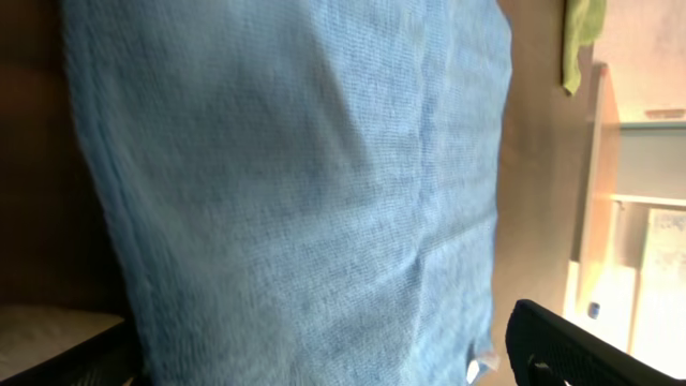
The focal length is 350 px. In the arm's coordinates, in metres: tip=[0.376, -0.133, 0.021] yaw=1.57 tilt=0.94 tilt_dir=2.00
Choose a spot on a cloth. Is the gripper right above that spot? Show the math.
Cloth: at (289, 119)
Going straight down, the gripper lands at: (265, 286)
Offset right in the image ≈ 0.011 m
Offset up in the image ≈ 0.055 m
Image right, in the arm's axes = (cos(yaw), sin(yaw)) = (cos(1.57), sin(1.57)) = (0.001, 1.000)
Image up, in the arm's axes = (-sin(yaw), cos(yaw)) = (-1.000, 0.001)
Move = offset right × image right + offset up × image up = 0.011 × (0.001, 1.000) + 0.055 × (-1.000, 0.001) = (-0.055, 0.011) m
New position = tip + move = (0.376, -0.133) + (-0.055, 0.011) = (0.321, -0.122) m
Distance to move = √((-0.055)² + 0.011²) = 0.056 m
Lined up (within 0.02 m)? 0.056 ≥ 0.02, so no
